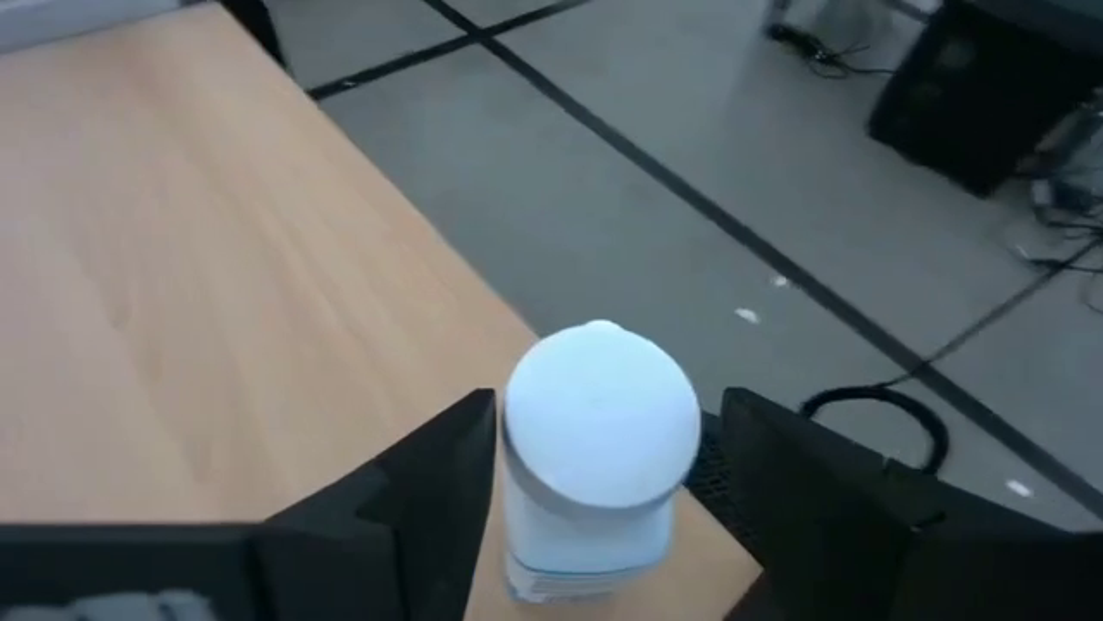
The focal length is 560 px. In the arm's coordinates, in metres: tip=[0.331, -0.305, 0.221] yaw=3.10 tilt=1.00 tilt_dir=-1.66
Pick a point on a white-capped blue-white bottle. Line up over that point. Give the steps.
White-capped blue-white bottle: pixel (600, 452)
Where the gripper would land: (607, 409)
Gap right in the picture ≈ -0.002 m
Gap up in the picture ≈ -0.009 m
Picture right, in the arm's axes = (cos(yaw), sin(yaw)) = (cos(3.10), sin(3.10)) = (-0.999, 0.042)
Picture up, in the arm's axes = (-sin(yaw), cos(yaw)) = (-0.042, -0.999)
Move = gap right * picture right + gap up * picture up = -0.002 * (-0.999, 0.042) + (-0.009) * (-0.042, -0.999) = (0.002, 0.009) m
Target = tip + move = (0.331, -0.305) + (0.002, 0.009) = (0.333, -0.296) m
Distance to move = sqrt(0.002^2 + 0.009^2) = 0.009 m
Lined up already (within 0.02 m)? 0.009 < 0.02, so yes
